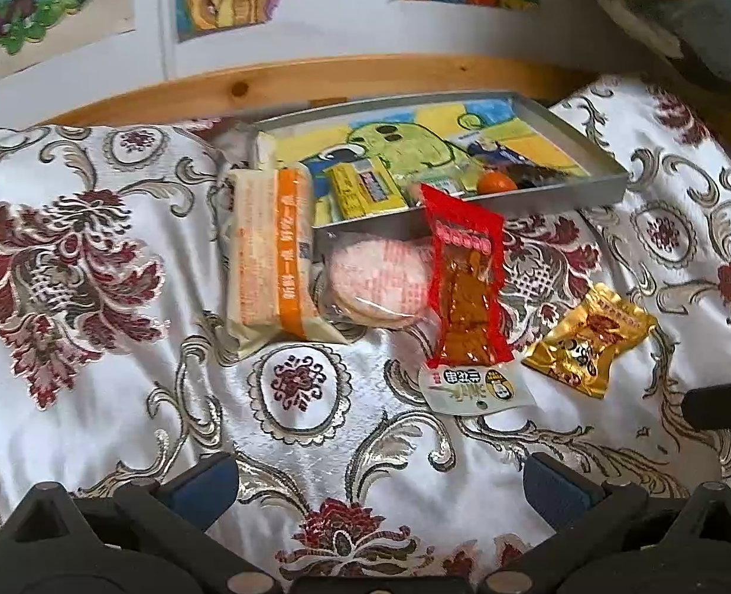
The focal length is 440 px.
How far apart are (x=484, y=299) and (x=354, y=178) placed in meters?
0.164

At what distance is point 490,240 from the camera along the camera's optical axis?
0.333m

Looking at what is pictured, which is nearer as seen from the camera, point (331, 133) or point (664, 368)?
point (664, 368)

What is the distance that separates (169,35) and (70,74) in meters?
0.152

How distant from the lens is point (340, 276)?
29.1cm

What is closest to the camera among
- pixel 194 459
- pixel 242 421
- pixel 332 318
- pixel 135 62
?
pixel 194 459

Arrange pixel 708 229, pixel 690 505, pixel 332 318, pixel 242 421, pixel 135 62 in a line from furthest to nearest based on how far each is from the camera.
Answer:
pixel 135 62
pixel 708 229
pixel 332 318
pixel 242 421
pixel 690 505

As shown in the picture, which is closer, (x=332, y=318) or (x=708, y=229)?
(x=332, y=318)

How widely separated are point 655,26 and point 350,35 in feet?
1.331

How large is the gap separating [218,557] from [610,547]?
0.069 m

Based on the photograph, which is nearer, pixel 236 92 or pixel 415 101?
pixel 236 92

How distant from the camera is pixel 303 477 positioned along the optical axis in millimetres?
225

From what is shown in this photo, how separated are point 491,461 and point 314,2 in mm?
584

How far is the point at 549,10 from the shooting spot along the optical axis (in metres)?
0.556

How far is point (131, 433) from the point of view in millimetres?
215

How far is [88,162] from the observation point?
1.094 ft

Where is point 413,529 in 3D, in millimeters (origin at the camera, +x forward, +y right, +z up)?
(203, 24, -118)

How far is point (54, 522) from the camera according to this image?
0.221 feet

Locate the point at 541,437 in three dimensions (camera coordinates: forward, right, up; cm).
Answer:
(24.3, 10.7, -8.3)

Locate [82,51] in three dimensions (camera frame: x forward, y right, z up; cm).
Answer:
(44.6, -38.7, 35.1)

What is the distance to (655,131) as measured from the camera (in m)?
0.396

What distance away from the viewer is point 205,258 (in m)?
0.332

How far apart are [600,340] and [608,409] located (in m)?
0.060
